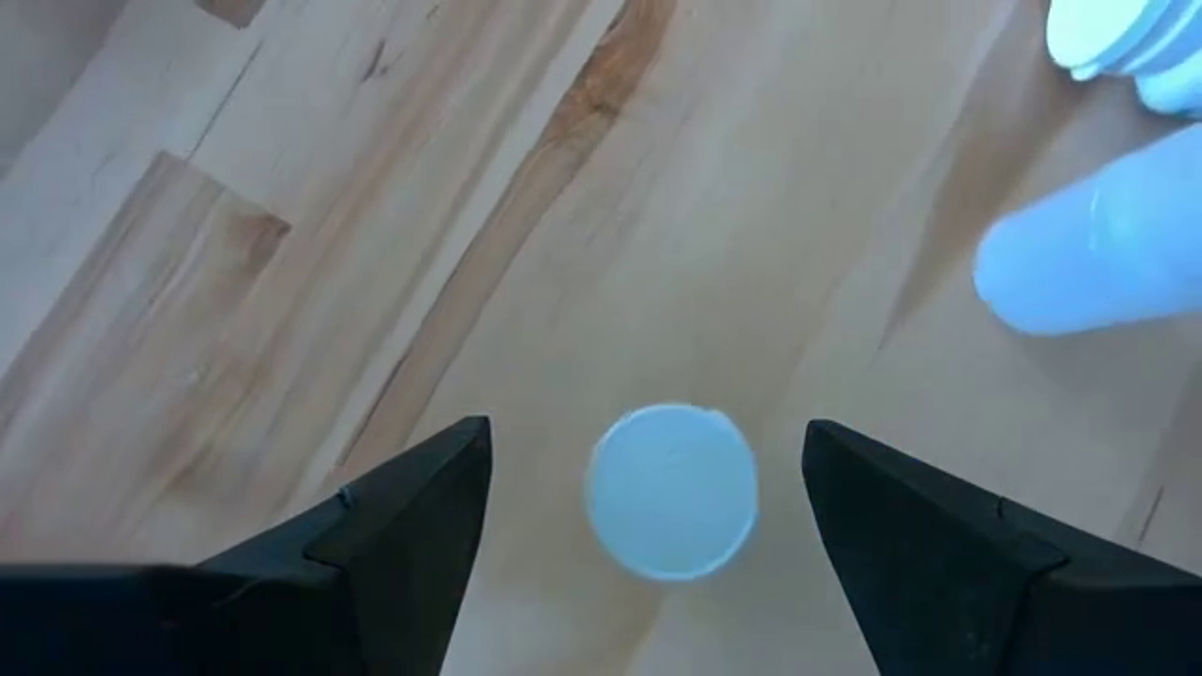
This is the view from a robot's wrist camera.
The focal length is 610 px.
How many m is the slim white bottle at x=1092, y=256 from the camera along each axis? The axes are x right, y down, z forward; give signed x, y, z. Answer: 0.099, -0.018, 0.122
